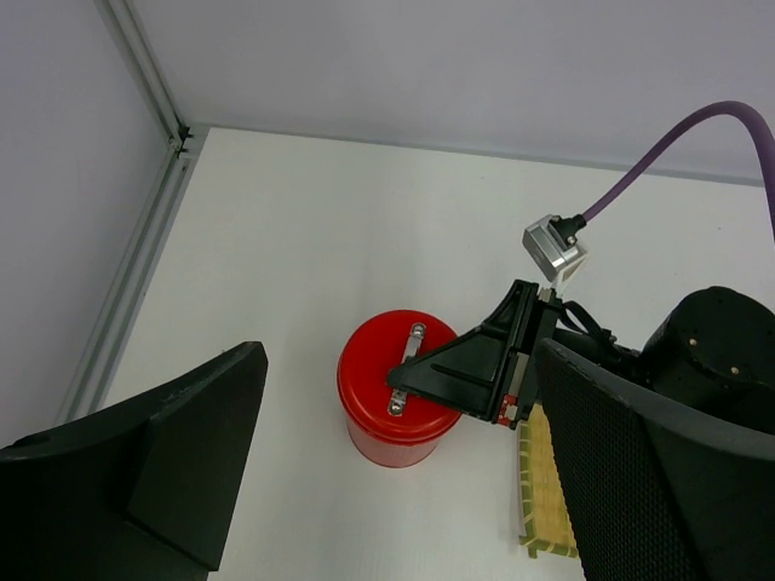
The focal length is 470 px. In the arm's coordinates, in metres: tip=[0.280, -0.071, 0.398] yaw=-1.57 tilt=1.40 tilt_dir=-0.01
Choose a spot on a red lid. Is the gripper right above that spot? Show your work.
Red lid: at (372, 351)
Going straight down, the gripper lands at: (375, 498)
Gap right in the image ≈ -0.008 m
Gap up in the image ≈ 0.093 m
Image right, in the arm's axes = (cos(yaw), sin(yaw)) = (cos(-1.57), sin(-1.57)) = (0.001, -1.000)
Image up, in the arm's axes = (-sin(yaw), cos(yaw)) = (1.000, 0.001)
Move = gap right * image right + gap up * image up = -0.008 * (0.001, -1.000) + 0.093 * (1.000, 0.001) = (0.093, 0.008) m
Target = tip + move = (0.280, -0.071) + (0.093, 0.008) = (0.373, -0.063) m
Distance to move = sqrt(0.093^2 + 0.008^2) = 0.093 m
Lined up (within 0.02 m)? 0.093 >= 0.02, so no
